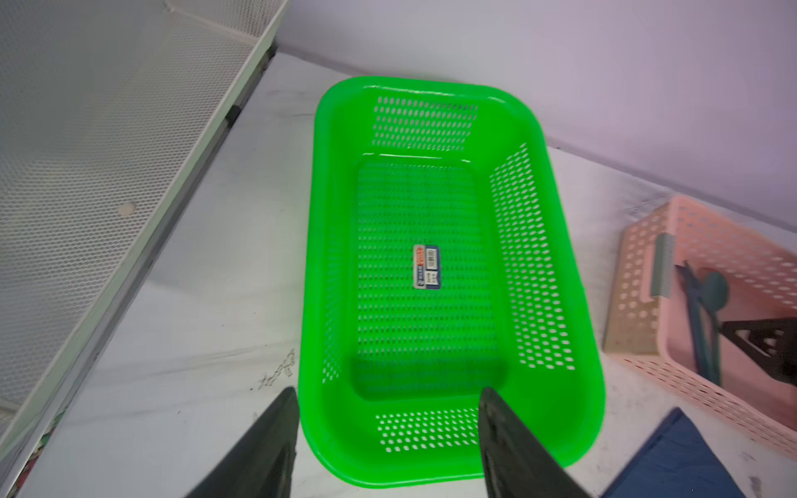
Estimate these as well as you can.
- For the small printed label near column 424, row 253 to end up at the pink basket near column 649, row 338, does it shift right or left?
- right
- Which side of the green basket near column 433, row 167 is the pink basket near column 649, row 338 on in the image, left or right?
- right
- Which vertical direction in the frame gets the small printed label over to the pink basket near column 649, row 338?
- down
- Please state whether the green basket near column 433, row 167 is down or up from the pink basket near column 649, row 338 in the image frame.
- up
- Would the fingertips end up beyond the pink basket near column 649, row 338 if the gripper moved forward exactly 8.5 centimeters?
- no
